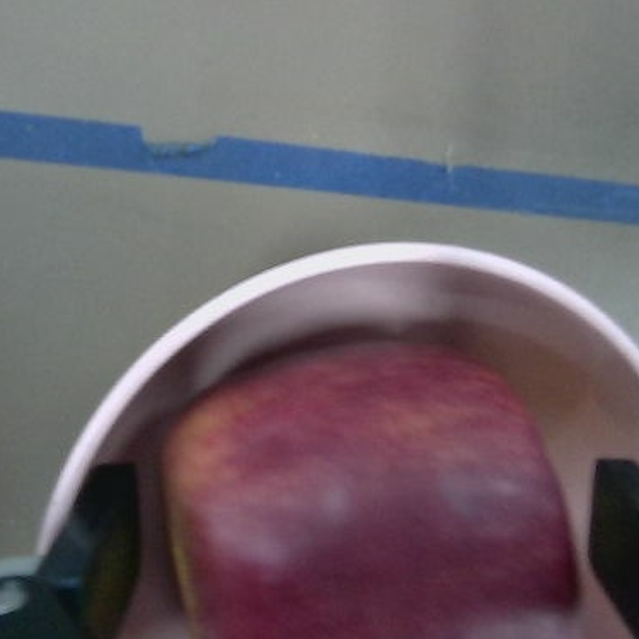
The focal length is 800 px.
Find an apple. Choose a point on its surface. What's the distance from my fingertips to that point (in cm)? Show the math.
Where the fingertips would meet: pixel (361, 492), depth ≈ 15.9 cm
Apple: pixel (370, 530), depth ≈ 13.3 cm
Forward = object depth - fingertip depth = 13.3 - 15.9 = -2.6 cm
Right of the fingertips ≈ 0.0 cm
Down from the fingertips ≈ 0.0 cm
Distance = sqrt(forward^2 + right^2 + down^2) = sqrt((-2.6)^2 + 0.0^2 + 0.0^2) = 2.6 cm
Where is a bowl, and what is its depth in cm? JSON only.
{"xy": [598, 399], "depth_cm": 19.7}
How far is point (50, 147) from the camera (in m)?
0.171
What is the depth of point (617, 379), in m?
0.199
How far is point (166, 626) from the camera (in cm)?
16.9
